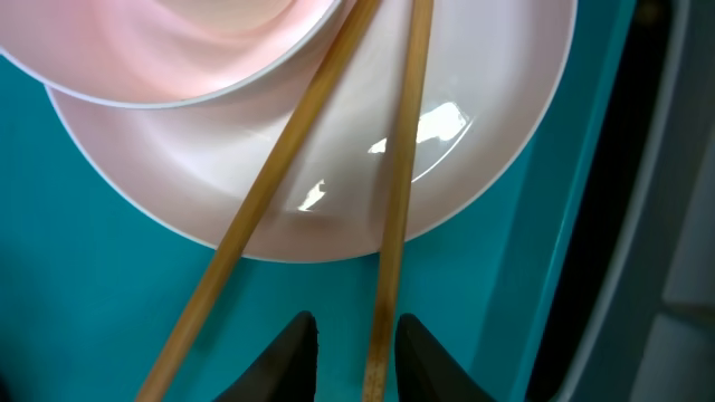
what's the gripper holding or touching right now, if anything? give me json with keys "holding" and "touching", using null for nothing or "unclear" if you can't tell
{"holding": null, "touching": "unclear"}

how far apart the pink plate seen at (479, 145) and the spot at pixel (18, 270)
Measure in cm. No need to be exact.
19 cm

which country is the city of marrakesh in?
marrakesh is in morocco.

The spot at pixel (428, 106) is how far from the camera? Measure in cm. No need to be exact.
14 cm

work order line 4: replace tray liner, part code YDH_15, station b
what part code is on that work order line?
the part code is YDH_15.

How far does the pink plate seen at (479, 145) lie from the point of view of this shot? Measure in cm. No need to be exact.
13 cm

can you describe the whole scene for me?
two light brown sticks that look like chopsticks lie across a pale pink dish, with another pink dish partly in view at the top left. they're all on a teal blue surface with a raised edge on the right. two dark gripper fingers poke in from the bottom.

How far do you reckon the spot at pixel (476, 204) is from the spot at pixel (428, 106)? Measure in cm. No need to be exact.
4 cm

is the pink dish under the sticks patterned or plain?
it's plain, with a smooth glossy surface that shows some bright reflections.

